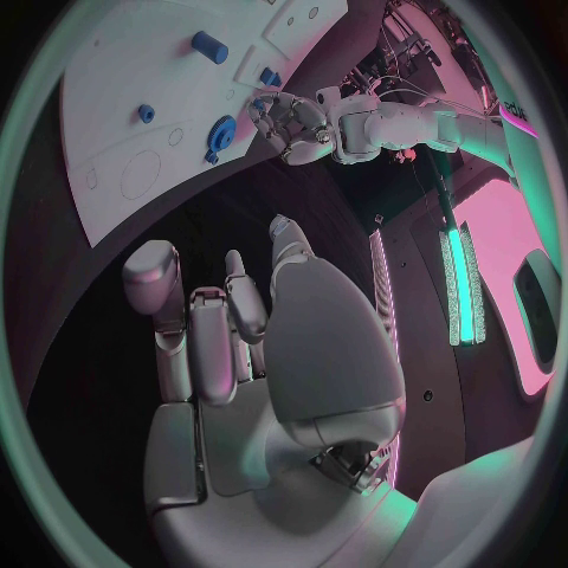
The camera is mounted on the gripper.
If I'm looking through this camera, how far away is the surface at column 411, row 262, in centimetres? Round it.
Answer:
199 centimetres
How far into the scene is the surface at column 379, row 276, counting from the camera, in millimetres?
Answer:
2439 millimetres
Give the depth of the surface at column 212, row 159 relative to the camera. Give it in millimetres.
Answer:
259 millimetres
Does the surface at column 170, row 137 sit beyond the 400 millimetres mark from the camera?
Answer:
no
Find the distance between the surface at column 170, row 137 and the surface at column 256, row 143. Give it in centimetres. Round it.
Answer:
35 centimetres
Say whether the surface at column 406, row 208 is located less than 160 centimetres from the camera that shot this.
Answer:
no
